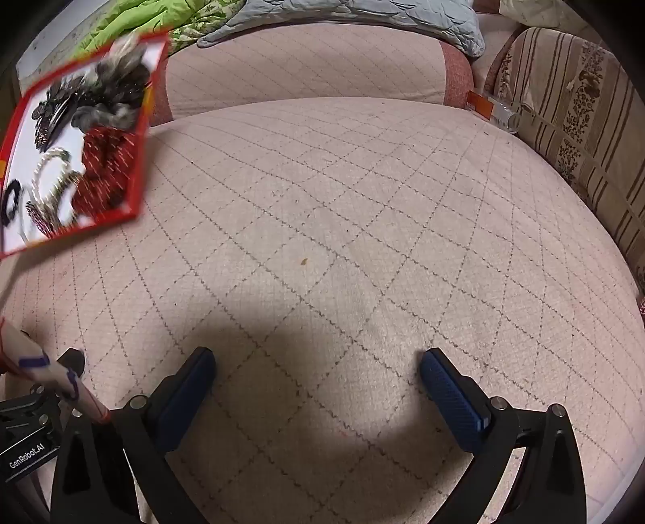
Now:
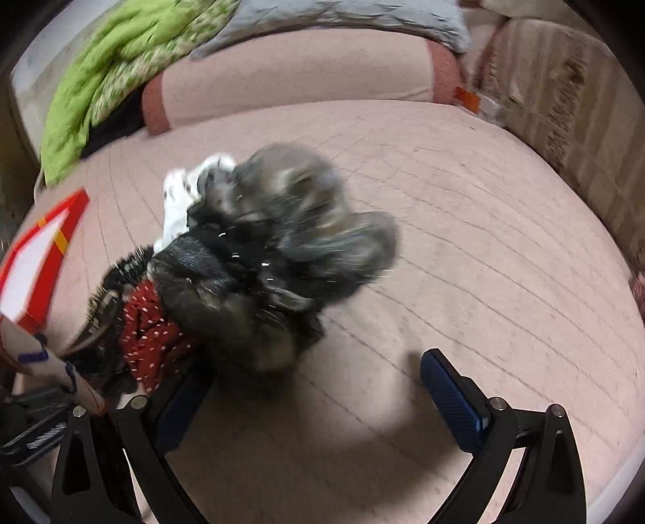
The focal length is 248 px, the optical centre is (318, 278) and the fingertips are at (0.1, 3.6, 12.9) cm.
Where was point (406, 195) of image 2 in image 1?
[427, 198]
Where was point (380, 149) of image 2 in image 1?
[396, 149]
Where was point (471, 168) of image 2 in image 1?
[488, 173]
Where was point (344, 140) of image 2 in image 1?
[357, 137]
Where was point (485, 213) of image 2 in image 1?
[503, 220]
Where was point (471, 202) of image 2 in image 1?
[490, 209]
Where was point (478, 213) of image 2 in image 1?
[497, 220]
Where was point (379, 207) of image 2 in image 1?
[400, 210]
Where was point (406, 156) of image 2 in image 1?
[423, 157]
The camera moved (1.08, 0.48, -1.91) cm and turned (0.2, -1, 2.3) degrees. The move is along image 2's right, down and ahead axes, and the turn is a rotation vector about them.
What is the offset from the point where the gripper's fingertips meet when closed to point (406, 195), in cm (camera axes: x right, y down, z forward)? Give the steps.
Match in image 1: (427, 198)
Lens distortion: too large to triangulate
Estimated depth ≈ 19.5 cm
Right of the camera ≈ 7.6 cm
Down from the camera ≈ -7.1 cm
From the fingertips = (right, down, depth) − fingertips = (7.6, -7.1, 19.5) − (0.1, 3.6, 12.9) = (7.5, -10.7, 6.6) cm
Would the fingertips close on that exact spot? no
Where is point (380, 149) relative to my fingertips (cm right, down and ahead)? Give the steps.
Match in image 1: (396, 149)
Lens distortion: too large to triangulate
Estimated depth ≈ 24.9 cm
Right of the camera ≈ 7.1 cm
Down from the camera ≈ -14.6 cm
From the fingertips = (right, down, depth) − fingertips = (7.1, -14.6, 24.9) − (0.1, 3.6, 12.9) = (7.0, -18.2, 12.0) cm
Would the fingertips close on that exact spot? no
